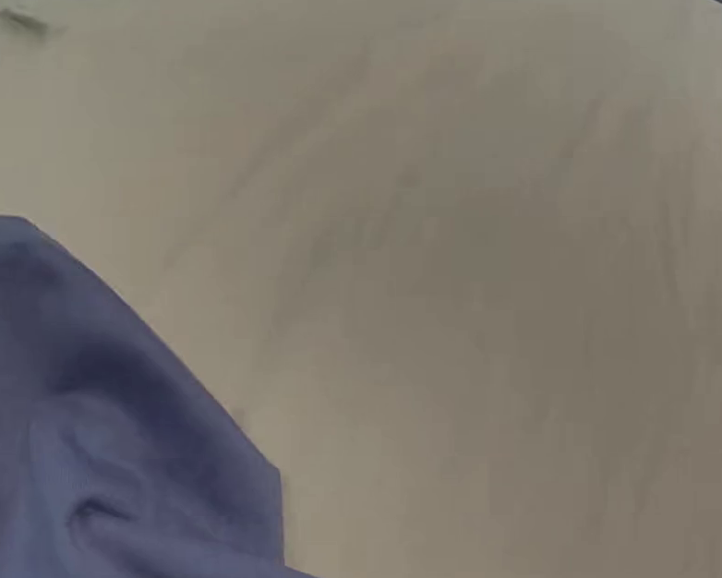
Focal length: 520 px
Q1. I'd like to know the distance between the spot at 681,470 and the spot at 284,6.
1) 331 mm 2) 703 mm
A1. 1

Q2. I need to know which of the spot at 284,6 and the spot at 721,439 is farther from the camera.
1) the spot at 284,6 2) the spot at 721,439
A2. 1

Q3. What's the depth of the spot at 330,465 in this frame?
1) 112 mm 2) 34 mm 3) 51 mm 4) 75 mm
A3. 1

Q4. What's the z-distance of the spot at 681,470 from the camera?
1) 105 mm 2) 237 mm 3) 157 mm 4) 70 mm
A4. 1

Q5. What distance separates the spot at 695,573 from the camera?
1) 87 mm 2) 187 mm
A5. 1

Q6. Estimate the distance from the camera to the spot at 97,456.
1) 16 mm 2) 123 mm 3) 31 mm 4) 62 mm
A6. 2

